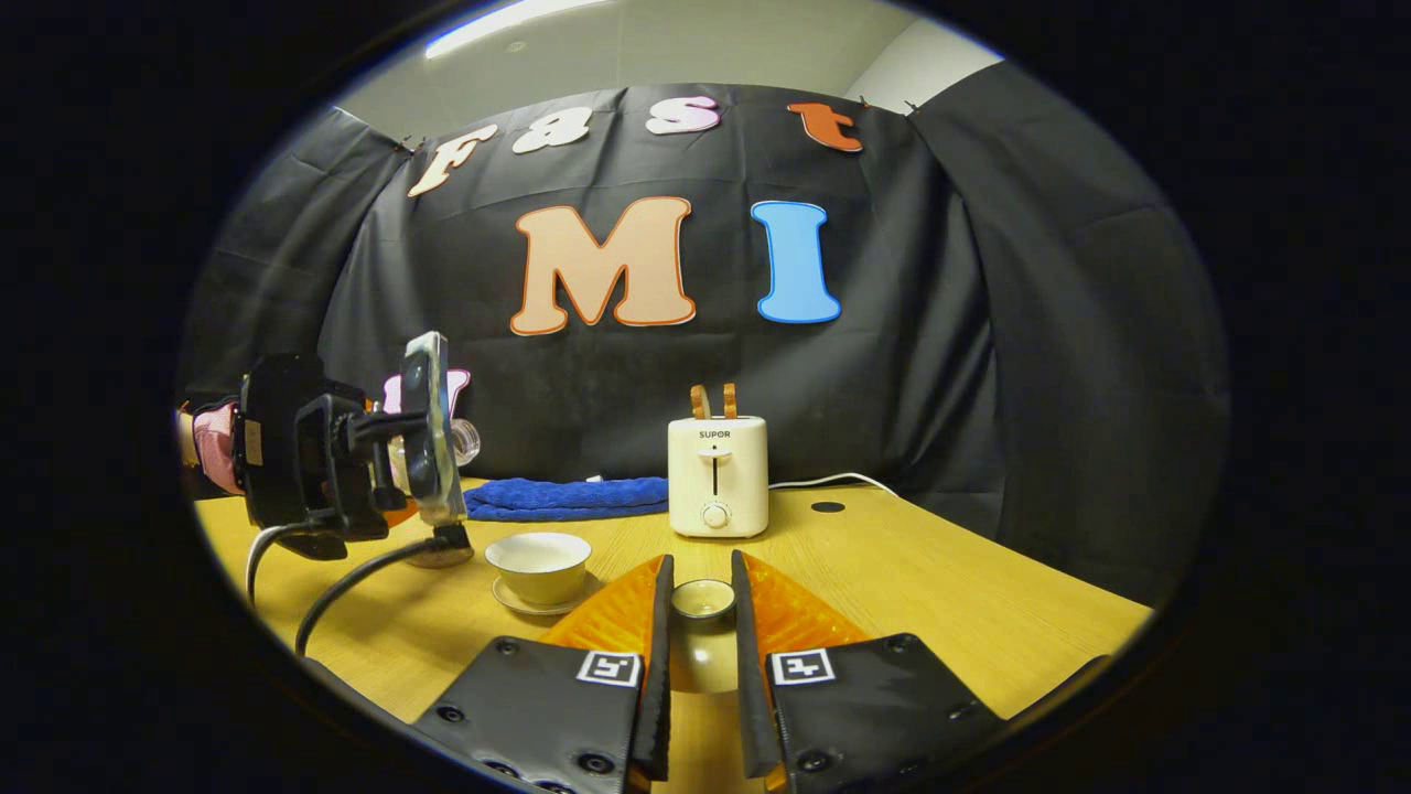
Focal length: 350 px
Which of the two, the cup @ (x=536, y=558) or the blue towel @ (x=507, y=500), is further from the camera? The blue towel
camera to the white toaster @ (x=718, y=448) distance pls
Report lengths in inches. ~16.5 inches
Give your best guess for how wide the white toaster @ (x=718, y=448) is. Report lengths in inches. ~4.9 inches
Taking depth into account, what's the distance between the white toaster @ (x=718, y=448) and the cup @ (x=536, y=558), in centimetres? ~24.9 centimetres
